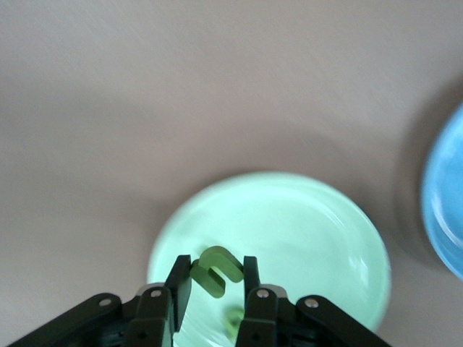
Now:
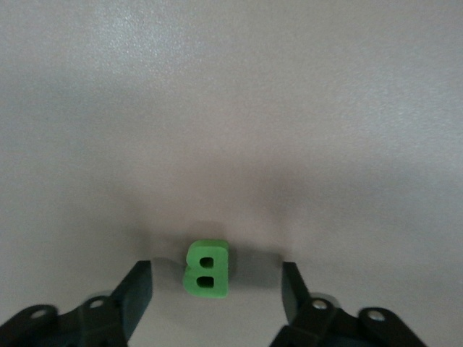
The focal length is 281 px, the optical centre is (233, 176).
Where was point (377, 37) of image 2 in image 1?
out of view
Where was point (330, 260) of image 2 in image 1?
[52, 89]
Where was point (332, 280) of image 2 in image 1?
[56, 106]
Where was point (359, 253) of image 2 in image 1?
[71, 85]
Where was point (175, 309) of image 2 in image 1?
out of view
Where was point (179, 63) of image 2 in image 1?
out of view
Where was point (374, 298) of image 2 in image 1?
[87, 122]
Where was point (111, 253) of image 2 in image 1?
out of view
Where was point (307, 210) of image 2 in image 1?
[30, 48]
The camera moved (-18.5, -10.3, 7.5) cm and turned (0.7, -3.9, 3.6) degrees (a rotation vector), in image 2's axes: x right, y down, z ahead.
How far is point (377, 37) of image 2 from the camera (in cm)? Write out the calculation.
Same point in image 1: out of view, so can't triangulate
Estimated depth ≈ 12.9 cm
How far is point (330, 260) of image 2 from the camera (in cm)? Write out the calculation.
Same point in image 1: (52, 89)
Lens distortion: small
Without the rotation = (52, 89) rotated by (-0.7, 3.9, -3.6) degrees = (74, 107)
Disparity in x = 74 - 330 = -256 px
Pixels from centre = 74 - 233 = -159 px
Depth = (focal length × move right - pixels from centre × move ahead) / disparity = (281 × (-18.5) - (-159) × 7.5) / (-256) = (-5198.5 - (-1192.5)) / (-256) = -4006 / (-256) = 15.6 cm
